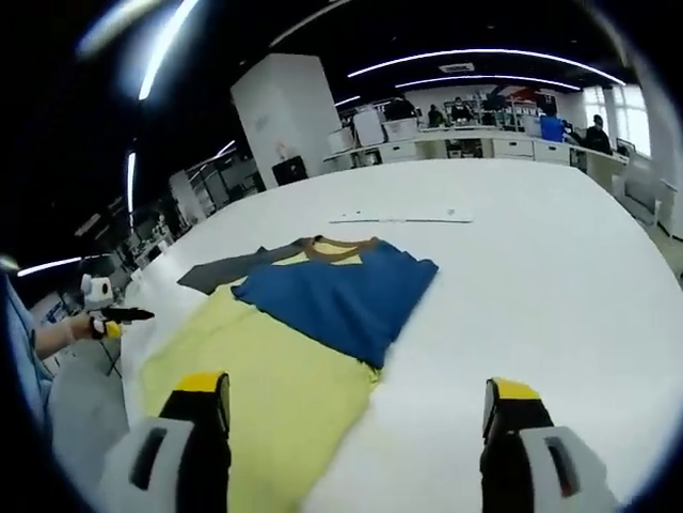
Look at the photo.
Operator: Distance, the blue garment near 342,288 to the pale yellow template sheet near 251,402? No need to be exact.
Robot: The Euclidean distance from the blue garment near 342,288 to the pale yellow template sheet near 251,402 measures 16 centimeters.
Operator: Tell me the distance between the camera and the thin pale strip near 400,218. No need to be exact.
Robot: Looking through the camera, the thin pale strip near 400,218 is about 40 centimeters away.
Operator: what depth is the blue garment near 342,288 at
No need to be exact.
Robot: The blue garment near 342,288 appears at a camera distance of 25 centimeters.
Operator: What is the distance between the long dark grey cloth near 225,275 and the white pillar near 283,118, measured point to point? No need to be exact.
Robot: A string stretched from the long dark grey cloth near 225,275 to the white pillar near 283,118 would measure 255 centimeters.
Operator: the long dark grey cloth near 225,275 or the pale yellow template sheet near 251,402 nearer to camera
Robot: Out of the long dark grey cloth near 225,275 and the pale yellow template sheet near 251,402, closest to the camera is the pale yellow template sheet.
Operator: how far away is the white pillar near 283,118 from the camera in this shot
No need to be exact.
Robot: From the lens, the white pillar near 283,118 is about 211 centimeters away.
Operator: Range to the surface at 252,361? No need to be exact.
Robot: The surface at 252,361 sits 21 centimeters from the camera.
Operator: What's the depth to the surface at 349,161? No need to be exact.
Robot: The camera sees the surface at 349,161 at a depth of 266 centimeters.
